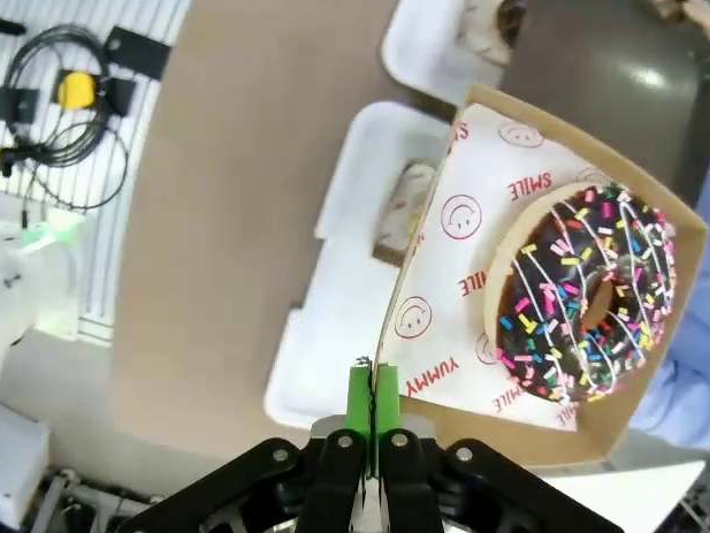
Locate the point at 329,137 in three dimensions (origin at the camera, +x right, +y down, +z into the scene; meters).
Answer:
(-0.031, -0.156, 0.490)

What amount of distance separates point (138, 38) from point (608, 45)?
2.058ft

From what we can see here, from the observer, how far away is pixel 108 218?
604mm

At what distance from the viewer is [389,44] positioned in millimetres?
442

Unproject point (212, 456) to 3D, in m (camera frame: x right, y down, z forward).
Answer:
(-0.236, 0.312, 0.611)

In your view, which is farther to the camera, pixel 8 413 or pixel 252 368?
pixel 8 413

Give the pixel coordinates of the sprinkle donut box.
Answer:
(516,436)

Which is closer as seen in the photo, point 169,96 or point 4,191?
point 169,96

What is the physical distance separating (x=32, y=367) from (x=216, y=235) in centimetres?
160.9

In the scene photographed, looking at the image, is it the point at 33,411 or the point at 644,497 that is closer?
the point at 644,497

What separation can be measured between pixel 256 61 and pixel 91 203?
0.373 meters

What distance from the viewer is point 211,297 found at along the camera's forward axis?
1.731ft

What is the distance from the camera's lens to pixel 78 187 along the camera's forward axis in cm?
57.5

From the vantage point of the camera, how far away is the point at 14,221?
54.1cm

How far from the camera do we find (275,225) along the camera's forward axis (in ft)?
1.683

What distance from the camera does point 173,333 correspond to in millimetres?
534

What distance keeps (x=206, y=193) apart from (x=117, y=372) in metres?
0.304

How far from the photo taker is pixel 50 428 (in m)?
1.503
